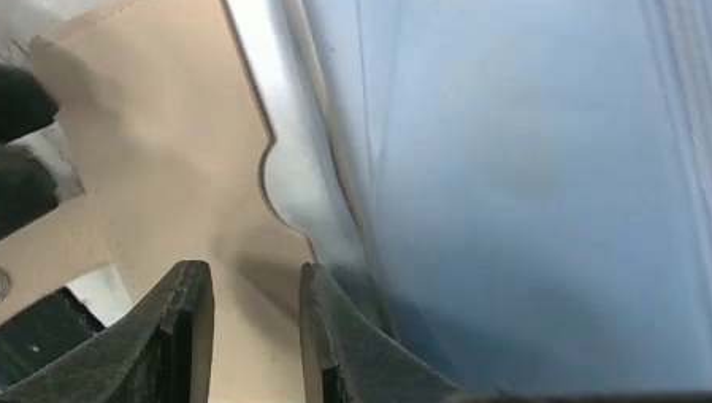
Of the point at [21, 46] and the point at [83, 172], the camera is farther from the point at [21, 46].
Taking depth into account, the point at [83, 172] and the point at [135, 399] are 0.10 m apart.
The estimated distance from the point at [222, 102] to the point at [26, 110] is 0.04 m.
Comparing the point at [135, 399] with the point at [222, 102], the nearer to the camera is the point at [135, 399].
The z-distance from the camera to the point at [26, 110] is 0.14 m.
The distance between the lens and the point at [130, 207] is 0.17 m.
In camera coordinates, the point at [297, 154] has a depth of 0.15 m.
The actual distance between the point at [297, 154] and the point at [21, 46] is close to 0.10 m.
